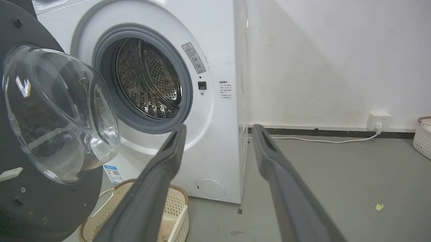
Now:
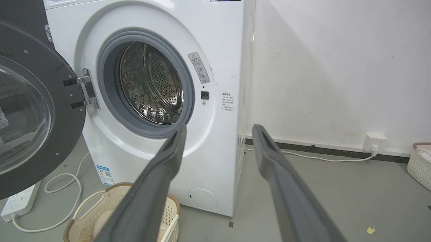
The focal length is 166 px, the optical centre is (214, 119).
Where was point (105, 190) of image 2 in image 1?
[114, 188]
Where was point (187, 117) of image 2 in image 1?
[187, 110]
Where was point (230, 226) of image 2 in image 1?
[239, 212]
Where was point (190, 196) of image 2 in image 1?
[197, 187]
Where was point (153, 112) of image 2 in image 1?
[154, 109]
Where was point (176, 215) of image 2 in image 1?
[185, 206]
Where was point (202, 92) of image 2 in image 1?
[199, 83]
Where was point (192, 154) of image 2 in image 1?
[195, 146]
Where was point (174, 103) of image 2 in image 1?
[174, 98]
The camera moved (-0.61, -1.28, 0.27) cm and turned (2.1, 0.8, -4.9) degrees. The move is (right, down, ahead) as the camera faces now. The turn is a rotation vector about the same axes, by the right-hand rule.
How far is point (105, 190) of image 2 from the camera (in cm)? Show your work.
Same point in image 1: (114, 188)
Lens distortion: small
Without the rotation = (114, 188) rotated by (-2.1, -0.8, 4.9) degrees = (103, 187)
Disparity in y = 187 - 190 = -3 px, too small to triangulate
Estimated depth ~ 56.8 cm
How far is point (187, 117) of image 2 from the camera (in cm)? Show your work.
Same point in image 1: (187, 110)
Lens distortion: small
Without the rotation = (187, 110) rotated by (-2.1, -0.8, 4.9) degrees = (185, 114)
Disparity in y = 114 - 117 = -3 px, too small to triangulate
Estimated depth ~ 50.0 cm
